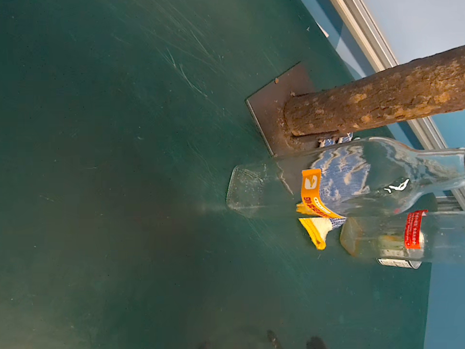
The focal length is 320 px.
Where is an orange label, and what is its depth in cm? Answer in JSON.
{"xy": [310, 193], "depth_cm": 28.3}
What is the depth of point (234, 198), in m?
0.36
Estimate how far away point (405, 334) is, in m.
0.64
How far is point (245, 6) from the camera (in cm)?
42.7
